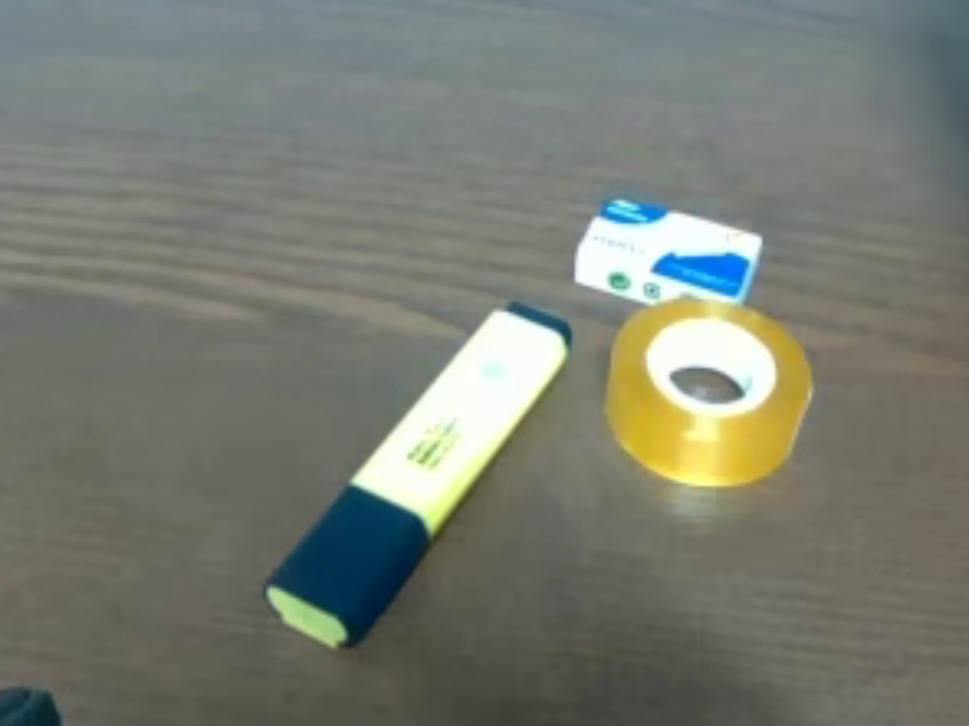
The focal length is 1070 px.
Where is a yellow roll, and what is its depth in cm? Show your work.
Position in the image: (698, 441)
Endpoints: (608, 383), (804, 404)
Size in pixels = sqrt((804 - 608)^2 + (404 - 383)^2) = 197 px
Physical size: about 5.3 cm
Distance from the camera = focal length * physical size / size in pixels = 1070 * 5.3 / 197 = 28.8 cm
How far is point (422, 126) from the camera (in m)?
0.399
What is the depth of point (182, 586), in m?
0.257
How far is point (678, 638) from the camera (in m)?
0.255
